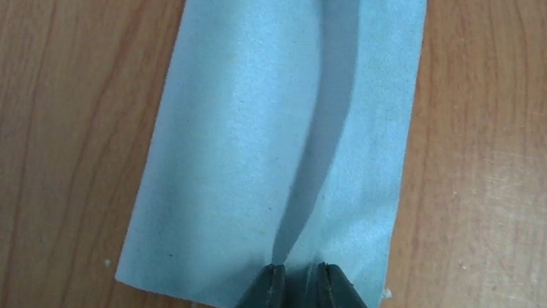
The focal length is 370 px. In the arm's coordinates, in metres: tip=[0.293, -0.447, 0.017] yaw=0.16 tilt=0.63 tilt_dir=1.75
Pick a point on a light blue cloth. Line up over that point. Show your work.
Light blue cloth: at (276, 157)
Going straight down, the gripper lands at: (301, 285)
Offset right in the image ≈ -0.007 m
Offset up in the image ≈ 0.034 m
Image right, in the arm's axes = (cos(yaw), sin(yaw)) = (cos(0.16), sin(0.16)) = (0.987, 0.159)
Image up, in the arm's axes = (-sin(yaw), cos(yaw)) = (-0.159, 0.987)
Move = offset right · image right + offset up · image up = -0.007 · (0.987, 0.159) + 0.034 · (-0.159, 0.987) = (-0.012, 0.032) m
Target = tip + move = (0.293, -0.447) + (-0.012, 0.032) = (0.281, -0.415) m
Length of the move = √((-0.012)² + 0.032²) = 0.034 m
Lined up already (within 0.02 m)? 0.034 ≥ 0.02, so no
